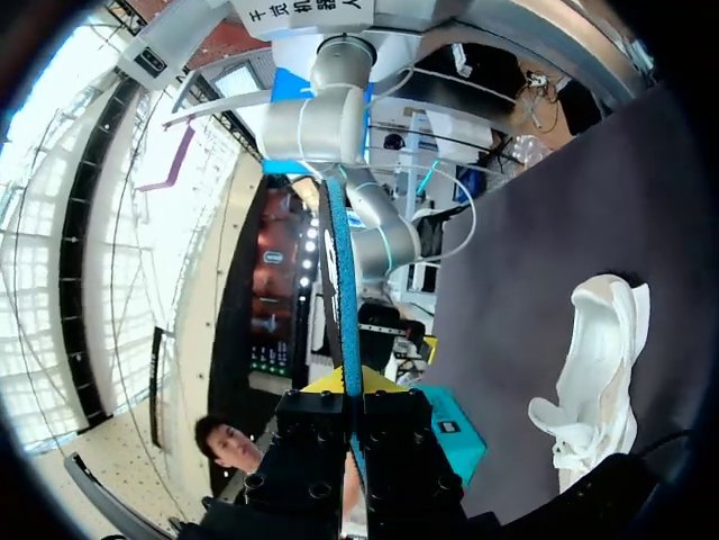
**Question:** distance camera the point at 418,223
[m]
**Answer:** around 1.629 m

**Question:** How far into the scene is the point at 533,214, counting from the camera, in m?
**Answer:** around 0.387 m

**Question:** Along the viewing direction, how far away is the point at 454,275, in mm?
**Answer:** around 851 mm

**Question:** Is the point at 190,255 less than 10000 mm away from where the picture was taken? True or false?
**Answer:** true

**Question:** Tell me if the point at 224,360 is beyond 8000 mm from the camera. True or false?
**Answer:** false

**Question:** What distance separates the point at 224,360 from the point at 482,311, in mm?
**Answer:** around 6458 mm

